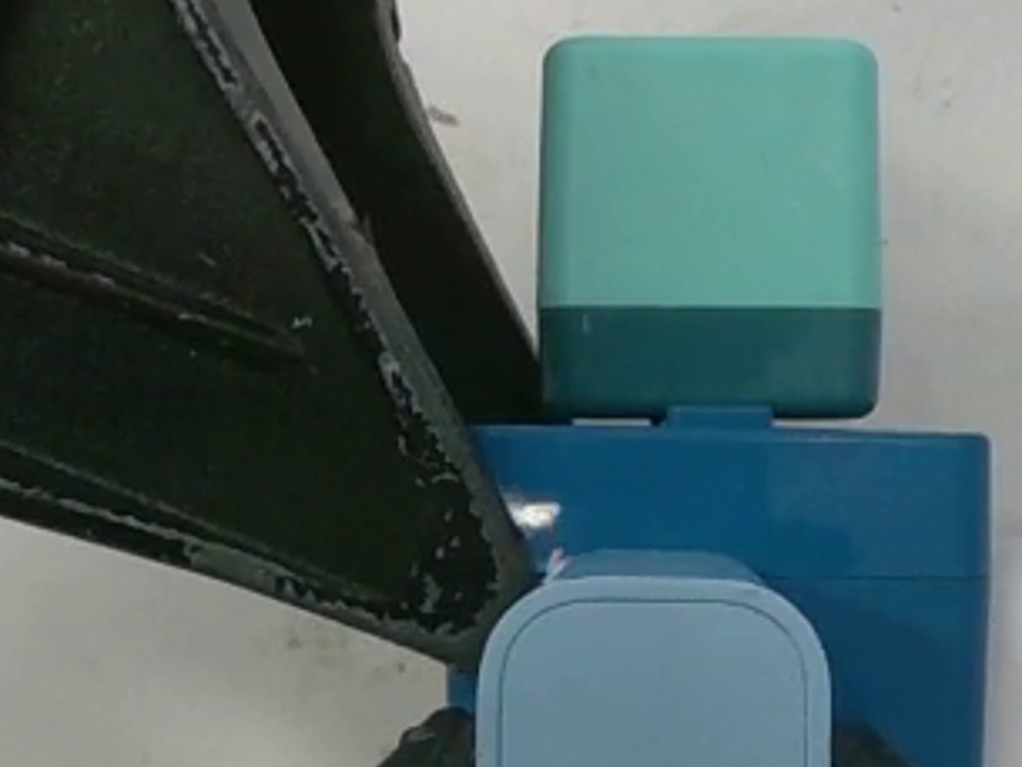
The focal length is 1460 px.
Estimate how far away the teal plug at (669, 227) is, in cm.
16.8
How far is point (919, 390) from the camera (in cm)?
28.1
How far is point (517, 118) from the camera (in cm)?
35.2
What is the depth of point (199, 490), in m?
0.146
